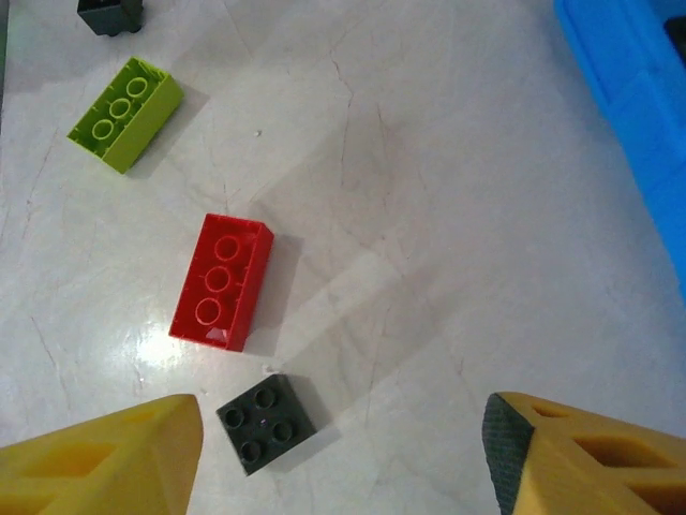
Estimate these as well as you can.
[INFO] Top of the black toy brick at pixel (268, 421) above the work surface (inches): 0.9
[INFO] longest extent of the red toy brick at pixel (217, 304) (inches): 2.5
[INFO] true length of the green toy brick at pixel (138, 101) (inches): 2.5
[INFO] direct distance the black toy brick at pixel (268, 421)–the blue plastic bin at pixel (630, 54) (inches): 8.6
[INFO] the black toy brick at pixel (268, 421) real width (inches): 1.3
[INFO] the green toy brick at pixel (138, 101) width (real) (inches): 1.5
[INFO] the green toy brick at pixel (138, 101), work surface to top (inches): 0.9
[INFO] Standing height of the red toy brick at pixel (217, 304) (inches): 1.0
